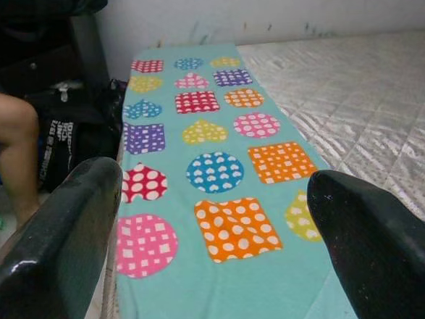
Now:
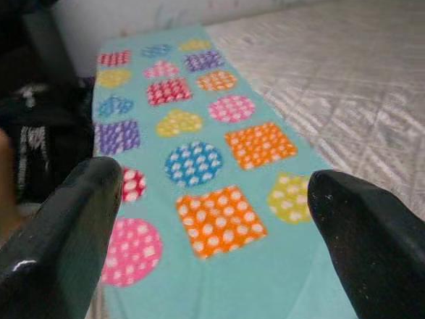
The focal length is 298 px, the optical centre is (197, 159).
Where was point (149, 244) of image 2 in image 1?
[165, 242]
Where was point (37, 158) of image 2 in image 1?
[62, 151]
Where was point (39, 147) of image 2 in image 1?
[65, 141]
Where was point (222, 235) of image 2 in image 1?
[238, 242]
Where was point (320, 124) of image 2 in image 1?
[343, 149]
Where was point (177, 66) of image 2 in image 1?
[207, 79]
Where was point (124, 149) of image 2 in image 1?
[149, 151]
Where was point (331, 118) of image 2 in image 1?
[355, 145]
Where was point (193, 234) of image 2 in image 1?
[209, 238]
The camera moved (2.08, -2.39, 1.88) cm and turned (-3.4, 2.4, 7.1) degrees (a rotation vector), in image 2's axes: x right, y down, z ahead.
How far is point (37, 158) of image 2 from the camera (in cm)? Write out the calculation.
In image 1: (62, 151)
Lens distortion: small
Corrected for the turn = (62, 151) rotated by (3.4, -2.4, -7.1) degrees = (45, 151)
Shift in x = 45 - 37 = 8 px, too small to triangulate
Depth: about 104.6 cm
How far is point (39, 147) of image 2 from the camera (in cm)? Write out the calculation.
In image 1: (65, 141)
Lens distortion: small
Corrected for the turn = (65, 141) rotated by (3.4, -2.4, -7.1) degrees = (47, 140)
Shift in x = 47 - 39 = 8 px, too small to triangulate
Depth: about 103.3 cm
